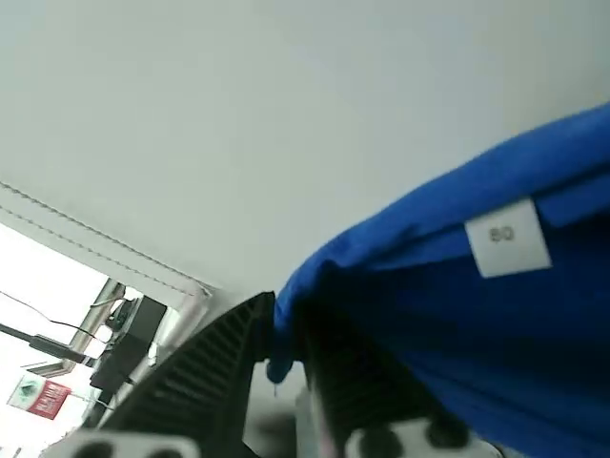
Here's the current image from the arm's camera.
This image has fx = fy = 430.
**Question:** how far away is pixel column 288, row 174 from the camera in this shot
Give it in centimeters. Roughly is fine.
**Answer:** about 57 cm

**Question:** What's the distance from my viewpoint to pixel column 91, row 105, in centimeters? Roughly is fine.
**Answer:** about 53 cm

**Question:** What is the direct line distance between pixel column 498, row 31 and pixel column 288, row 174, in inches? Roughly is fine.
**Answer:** about 11 in

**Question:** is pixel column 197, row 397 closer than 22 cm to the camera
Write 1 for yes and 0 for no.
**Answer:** 1

